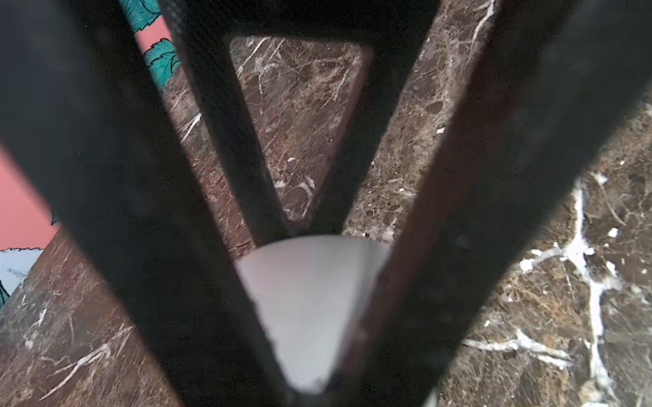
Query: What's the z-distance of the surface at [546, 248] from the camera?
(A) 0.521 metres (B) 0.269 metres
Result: B
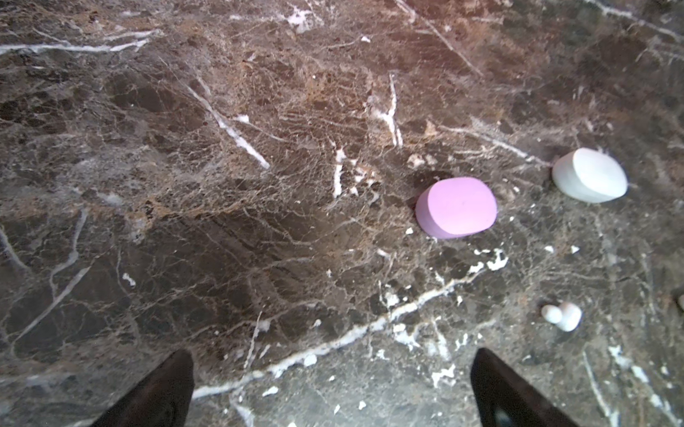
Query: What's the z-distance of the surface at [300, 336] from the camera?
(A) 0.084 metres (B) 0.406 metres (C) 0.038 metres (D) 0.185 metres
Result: D
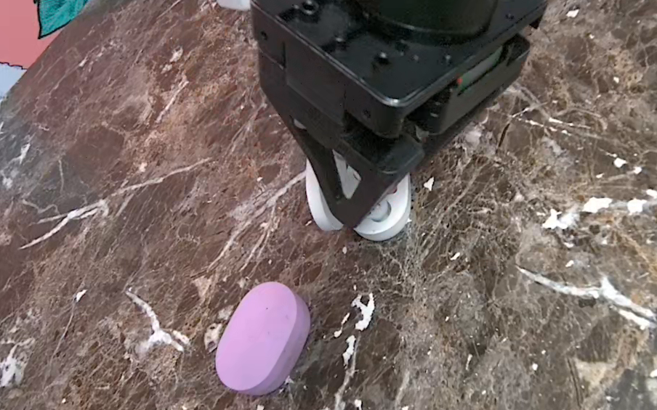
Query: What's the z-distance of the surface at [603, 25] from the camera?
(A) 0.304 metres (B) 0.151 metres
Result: A
